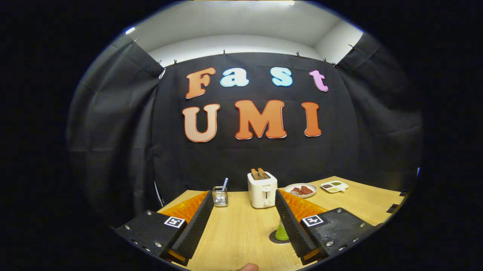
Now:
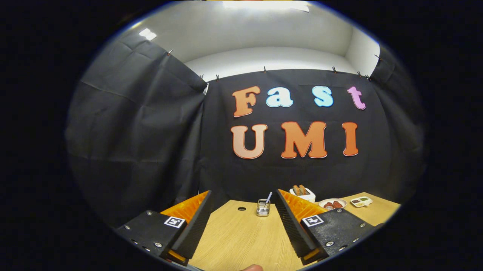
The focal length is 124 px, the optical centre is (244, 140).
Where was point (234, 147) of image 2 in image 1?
[186, 130]
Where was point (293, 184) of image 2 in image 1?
[250, 168]
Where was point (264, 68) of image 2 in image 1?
[223, 51]
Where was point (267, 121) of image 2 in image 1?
[220, 100]
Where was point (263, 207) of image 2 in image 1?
[220, 195]
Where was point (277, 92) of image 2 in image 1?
[232, 73]
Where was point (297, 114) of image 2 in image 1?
[253, 93]
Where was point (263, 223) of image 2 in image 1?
[223, 215]
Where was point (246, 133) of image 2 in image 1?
[198, 114]
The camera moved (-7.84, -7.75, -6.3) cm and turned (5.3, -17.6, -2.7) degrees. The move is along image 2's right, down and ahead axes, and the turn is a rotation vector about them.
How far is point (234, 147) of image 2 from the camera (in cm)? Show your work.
Same point in image 1: (186, 130)
Lens distortion: too large to triangulate
Estimated depth ≈ 100.8 cm
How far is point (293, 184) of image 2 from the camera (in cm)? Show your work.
Same point in image 1: (250, 168)
Lens distortion: too large to triangulate
Estimated depth ≈ 80.5 cm
